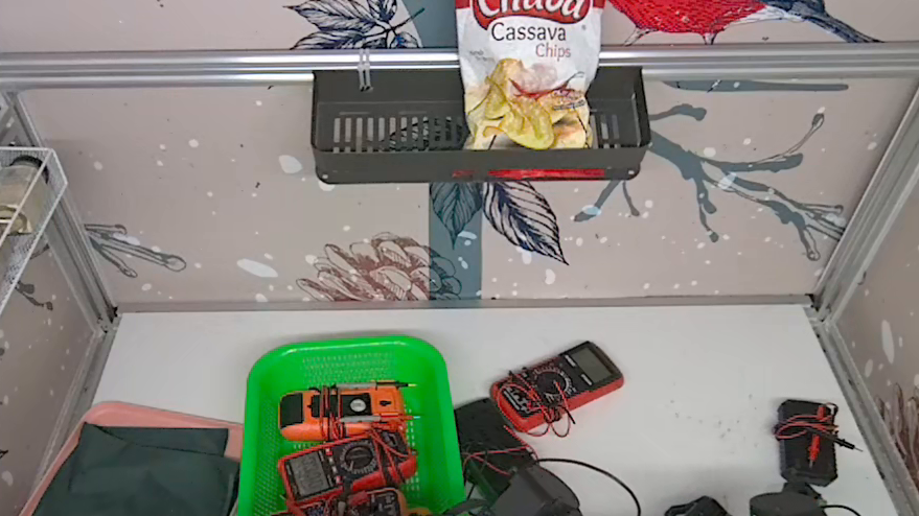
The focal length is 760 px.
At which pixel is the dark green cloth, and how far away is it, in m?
(109, 475), 1.018 m
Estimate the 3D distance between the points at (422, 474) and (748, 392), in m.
0.495
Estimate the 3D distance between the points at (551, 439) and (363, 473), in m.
0.264
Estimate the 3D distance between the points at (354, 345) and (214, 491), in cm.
27.1
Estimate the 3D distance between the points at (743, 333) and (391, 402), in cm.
57.9
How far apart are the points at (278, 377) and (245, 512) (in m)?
0.219
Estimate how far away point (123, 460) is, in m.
1.038
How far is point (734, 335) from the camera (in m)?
1.204
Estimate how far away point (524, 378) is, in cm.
109.2
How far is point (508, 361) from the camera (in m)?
1.142
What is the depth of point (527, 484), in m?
0.693
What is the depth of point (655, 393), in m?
1.109
